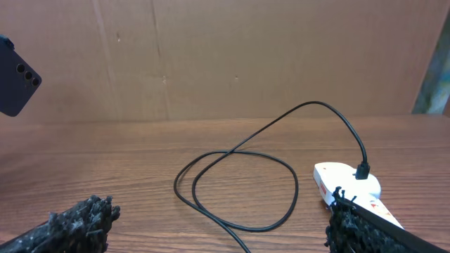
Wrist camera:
Along where the gripper points, the separation between its tips and the phone at pixel <21, 80> is 25 centimeters.
The off-center distance of the phone at pixel <21, 80> from the gripper centerline is 30 centimeters left.
